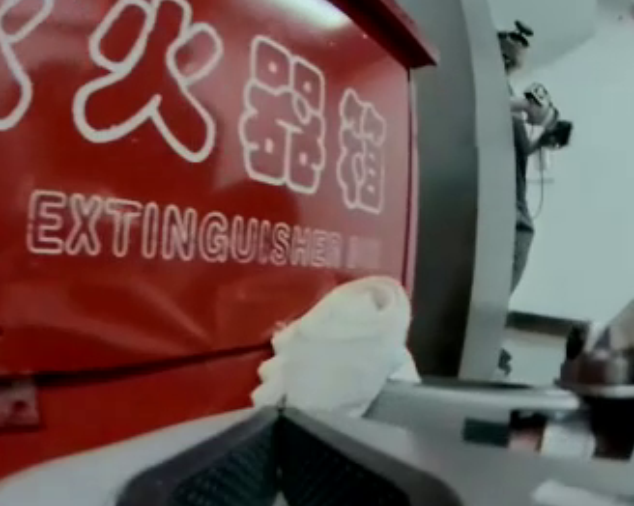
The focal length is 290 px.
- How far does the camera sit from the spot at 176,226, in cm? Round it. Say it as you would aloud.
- Nine centimetres.
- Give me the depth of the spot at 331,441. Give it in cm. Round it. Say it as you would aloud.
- Eight centimetres.
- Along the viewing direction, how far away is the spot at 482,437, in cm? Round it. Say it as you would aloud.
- Nine centimetres.
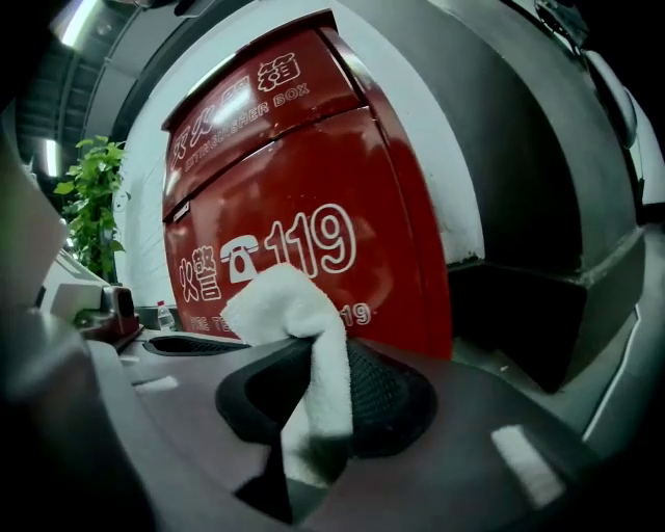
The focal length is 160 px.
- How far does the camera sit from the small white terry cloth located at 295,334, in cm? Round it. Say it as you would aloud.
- Ten centimetres.
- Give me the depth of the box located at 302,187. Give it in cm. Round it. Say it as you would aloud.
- Eleven centimetres.
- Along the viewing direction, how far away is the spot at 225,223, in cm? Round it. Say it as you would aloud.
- Thirteen centimetres.
